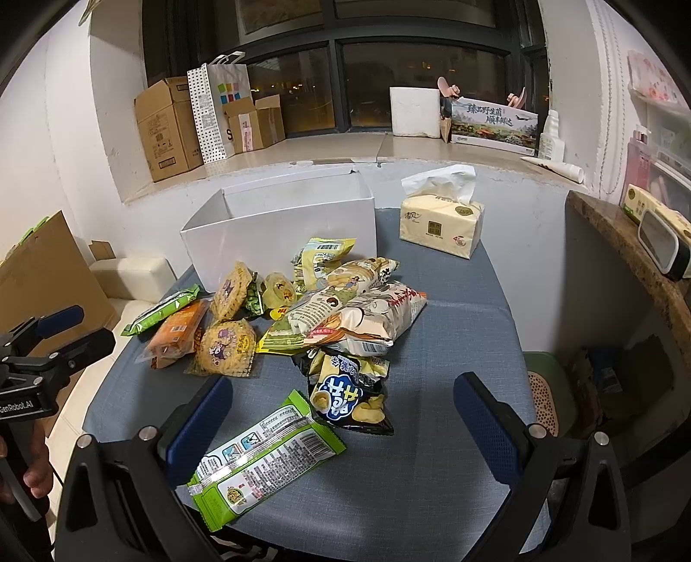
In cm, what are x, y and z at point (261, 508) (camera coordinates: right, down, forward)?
(-6.8, 18.1, 17.0)

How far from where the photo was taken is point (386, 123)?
886mm

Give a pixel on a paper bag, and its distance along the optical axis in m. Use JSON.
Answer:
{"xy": [217, 110], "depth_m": 0.685}

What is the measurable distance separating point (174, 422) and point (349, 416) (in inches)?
6.27

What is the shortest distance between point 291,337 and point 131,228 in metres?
0.956

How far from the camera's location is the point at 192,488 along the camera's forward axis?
0.167 meters

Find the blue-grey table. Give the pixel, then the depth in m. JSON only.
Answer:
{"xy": [432, 453], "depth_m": 0.198}

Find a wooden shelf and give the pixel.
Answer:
(626, 246)

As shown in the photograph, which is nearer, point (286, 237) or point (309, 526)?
point (309, 526)

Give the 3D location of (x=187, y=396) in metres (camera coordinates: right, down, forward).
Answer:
(-0.181, 0.115, 0.261)

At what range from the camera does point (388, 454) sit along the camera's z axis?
0.205 metres

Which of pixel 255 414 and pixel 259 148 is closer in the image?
pixel 255 414

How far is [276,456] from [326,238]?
0.276m

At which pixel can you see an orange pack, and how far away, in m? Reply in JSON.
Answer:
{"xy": [179, 330], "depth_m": 0.294}

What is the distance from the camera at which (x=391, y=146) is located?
60.5 cm

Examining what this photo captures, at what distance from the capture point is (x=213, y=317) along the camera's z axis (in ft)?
1.148

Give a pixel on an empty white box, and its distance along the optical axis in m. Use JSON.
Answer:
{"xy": [276, 228], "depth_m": 0.344}

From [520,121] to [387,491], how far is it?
3.135 ft

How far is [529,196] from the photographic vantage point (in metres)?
0.453

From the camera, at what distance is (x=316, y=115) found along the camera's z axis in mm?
908

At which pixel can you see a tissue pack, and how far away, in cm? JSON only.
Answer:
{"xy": [442, 220], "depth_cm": 39.1}

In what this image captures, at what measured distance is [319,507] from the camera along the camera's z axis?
0.172m

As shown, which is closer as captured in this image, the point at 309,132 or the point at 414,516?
the point at 414,516
